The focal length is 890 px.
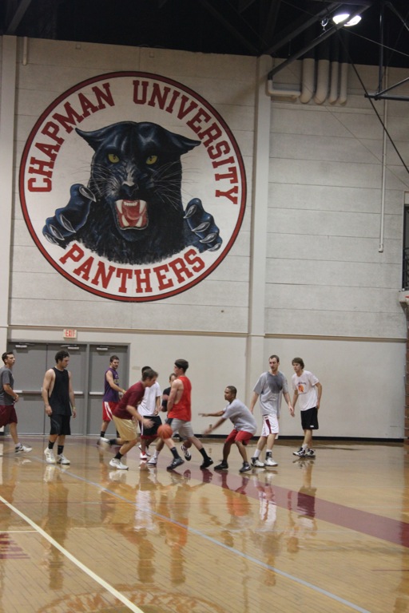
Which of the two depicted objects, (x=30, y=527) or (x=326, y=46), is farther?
(x=326, y=46)

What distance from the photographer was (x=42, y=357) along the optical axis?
916 inches

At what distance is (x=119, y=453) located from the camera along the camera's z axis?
1511 centimetres

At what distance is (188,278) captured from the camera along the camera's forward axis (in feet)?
78.5

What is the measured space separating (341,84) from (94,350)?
33.4 feet

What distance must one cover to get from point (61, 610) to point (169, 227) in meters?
18.4

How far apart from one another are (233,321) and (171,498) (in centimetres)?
1272

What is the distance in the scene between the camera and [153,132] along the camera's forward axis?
24.1 m

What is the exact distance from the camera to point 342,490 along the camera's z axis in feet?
44.0

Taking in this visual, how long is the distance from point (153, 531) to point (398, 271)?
17213mm

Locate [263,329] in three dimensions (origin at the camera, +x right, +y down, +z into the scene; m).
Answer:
(1.60, 0.62, 24.12)

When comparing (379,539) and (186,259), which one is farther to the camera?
(186,259)

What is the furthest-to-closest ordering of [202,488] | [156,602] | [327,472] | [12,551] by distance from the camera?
[327,472] > [202,488] > [12,551] > [156,602]

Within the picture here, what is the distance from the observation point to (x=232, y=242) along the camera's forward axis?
24250mm

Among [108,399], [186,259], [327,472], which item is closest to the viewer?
[327,472]

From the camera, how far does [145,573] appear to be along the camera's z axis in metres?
7.33

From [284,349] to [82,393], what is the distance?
18.4 feet

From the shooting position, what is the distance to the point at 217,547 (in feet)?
27.9

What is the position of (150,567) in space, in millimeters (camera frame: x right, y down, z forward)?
(-458, 2223, 7527)

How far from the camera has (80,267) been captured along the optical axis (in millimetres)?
23453

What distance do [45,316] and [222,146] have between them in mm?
6694

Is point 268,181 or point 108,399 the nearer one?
point 108,399

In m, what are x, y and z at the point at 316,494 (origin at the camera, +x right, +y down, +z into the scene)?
(1.62, 2.71, 12.78)
